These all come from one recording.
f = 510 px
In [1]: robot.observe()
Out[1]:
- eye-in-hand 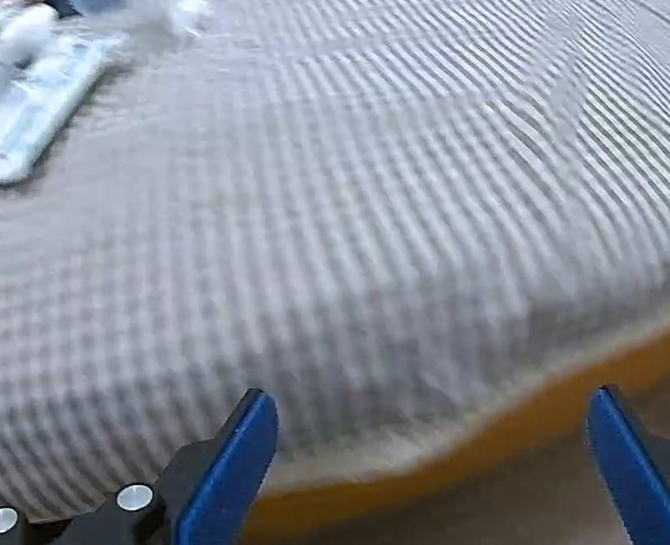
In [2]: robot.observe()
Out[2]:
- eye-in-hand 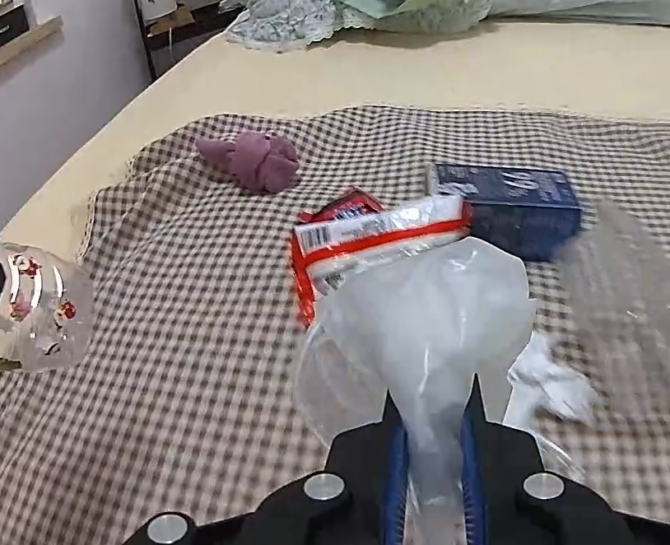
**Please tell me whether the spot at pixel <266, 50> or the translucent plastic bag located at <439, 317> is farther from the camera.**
Of the spot at pixel <266, 50> and the translucent plastic bag located at <439, 317>, the more remote from the camera is the spot at pixel <266, 50>.

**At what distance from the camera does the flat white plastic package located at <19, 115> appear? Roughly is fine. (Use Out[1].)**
The image puts the flat white plastic package located at <19, 115> at a depth of 316 millimeters.

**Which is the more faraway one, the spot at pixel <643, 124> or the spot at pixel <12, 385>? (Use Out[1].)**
Of the spot at pixel <643, 124> and the spot at pixel <12, 385>, the more distant from the viewpoint is the spot at pixel <643, 124>.

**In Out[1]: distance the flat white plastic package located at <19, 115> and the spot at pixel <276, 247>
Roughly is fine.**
The 3D distance between the flat white plastic package located at <19, 115> and the spot at pixel <276, 247> comes to 249 millimeters.

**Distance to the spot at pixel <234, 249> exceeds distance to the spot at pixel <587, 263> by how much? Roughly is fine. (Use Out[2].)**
Subtracting the depth of the spot at pixel <587, 263> from that of the spot at pixel <234, 249> gives 84 millimeters.

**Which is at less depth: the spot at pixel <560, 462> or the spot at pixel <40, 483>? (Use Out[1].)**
In the comparison between the spot at pixel <560, 462> and the spot at pixel <40, 483>, the closer to the camera is the spot at pixel <40, 483>.

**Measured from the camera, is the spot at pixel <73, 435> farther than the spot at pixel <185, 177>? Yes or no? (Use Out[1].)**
No

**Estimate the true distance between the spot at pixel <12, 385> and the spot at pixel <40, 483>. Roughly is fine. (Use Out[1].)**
The vector from the spot at pixel <12, 385> to the spot at pixel <40, 483> has a length of 52 millimeters.

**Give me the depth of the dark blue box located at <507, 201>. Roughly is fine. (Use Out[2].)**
The distance between the camera and the dark blue box located at <507, 201> comes out to 381 millimeters.

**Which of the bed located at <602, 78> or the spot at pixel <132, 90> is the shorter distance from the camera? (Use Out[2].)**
Depth-wise, of the bed located at <602, 78> and the spot at pixel <132, 90>, the nearer is the bed located at <602, 78>.

